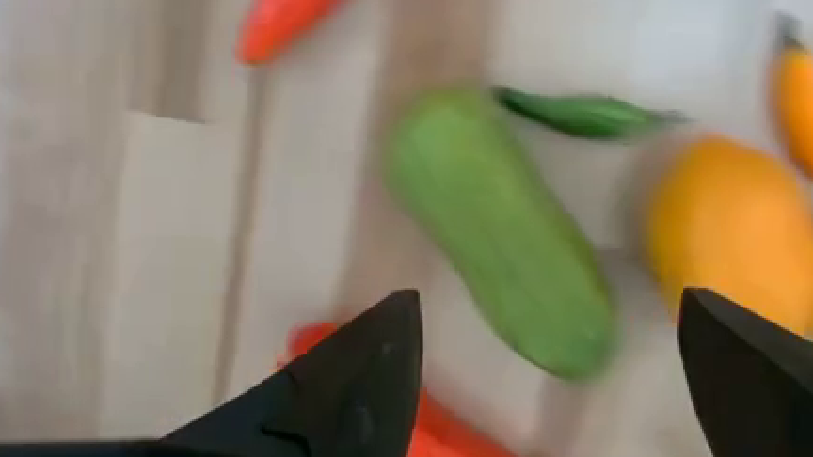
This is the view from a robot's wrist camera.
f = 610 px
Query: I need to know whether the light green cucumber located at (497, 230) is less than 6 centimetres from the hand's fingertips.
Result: no
